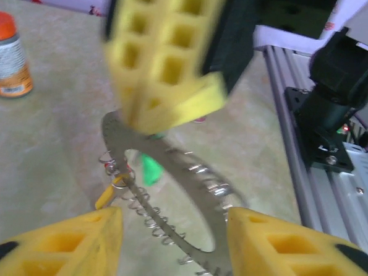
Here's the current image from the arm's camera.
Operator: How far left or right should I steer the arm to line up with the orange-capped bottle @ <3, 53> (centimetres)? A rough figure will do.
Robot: left 22 centimetres
